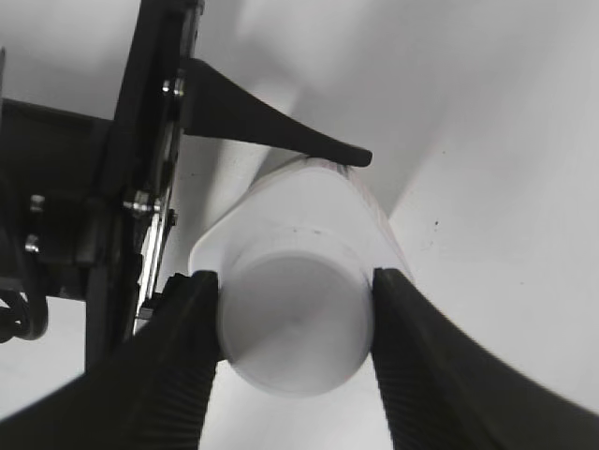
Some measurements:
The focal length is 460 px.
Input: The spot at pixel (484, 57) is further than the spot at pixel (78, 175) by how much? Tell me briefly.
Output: That's about 6.5 centimeters.
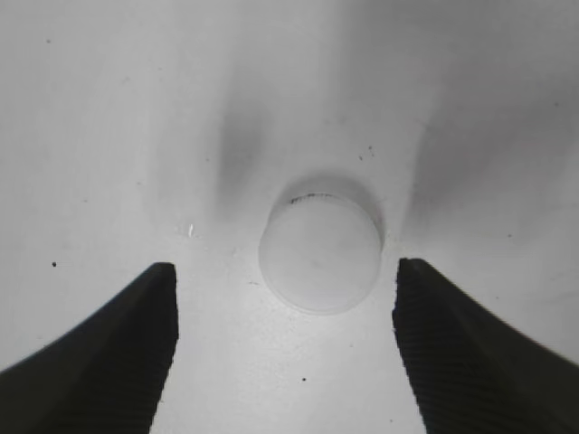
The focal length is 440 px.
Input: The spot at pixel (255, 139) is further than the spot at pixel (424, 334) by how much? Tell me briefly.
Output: That's about 4.5 centimeters.
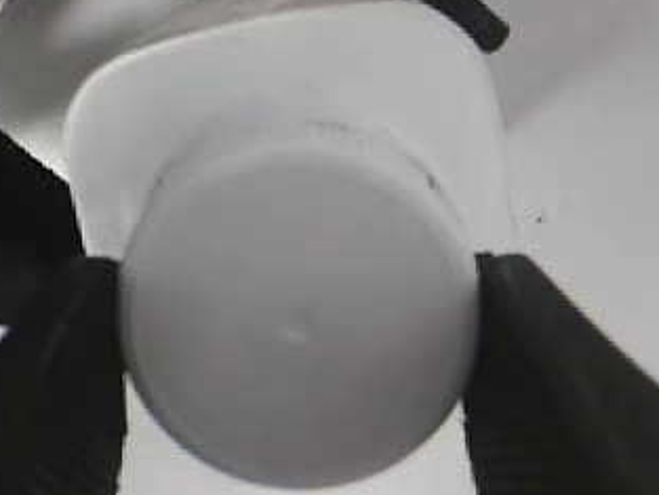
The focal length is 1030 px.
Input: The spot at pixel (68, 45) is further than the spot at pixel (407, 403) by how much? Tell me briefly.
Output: That's about 11.3 centimeters.
